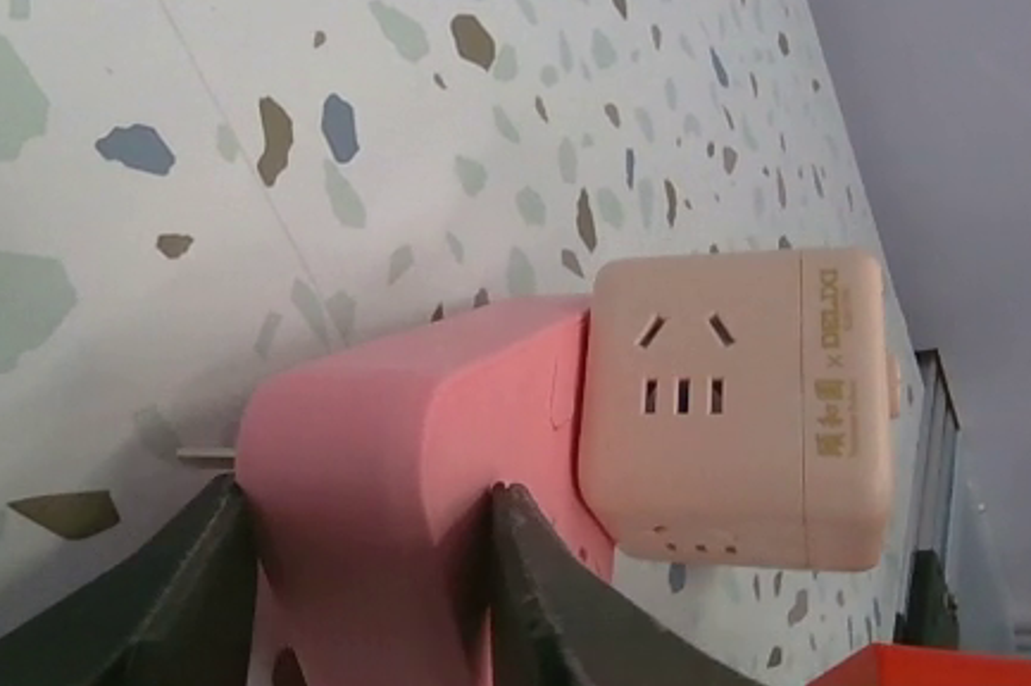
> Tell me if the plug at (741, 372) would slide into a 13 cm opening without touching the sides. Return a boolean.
true
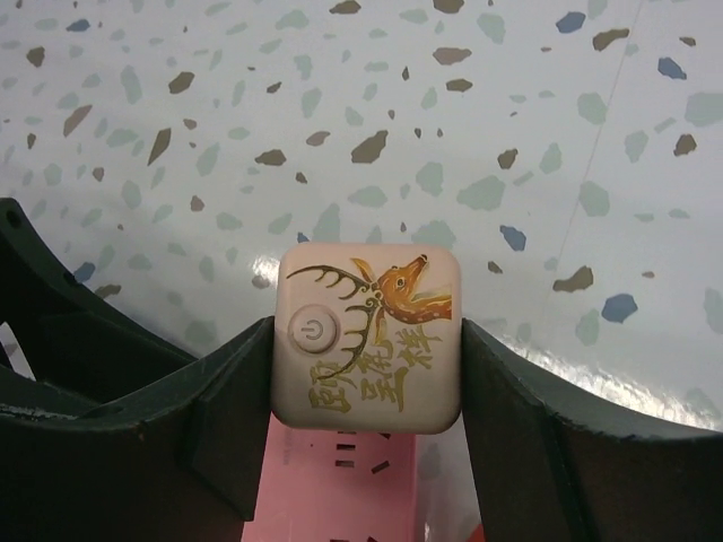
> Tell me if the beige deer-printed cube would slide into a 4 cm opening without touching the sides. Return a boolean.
false
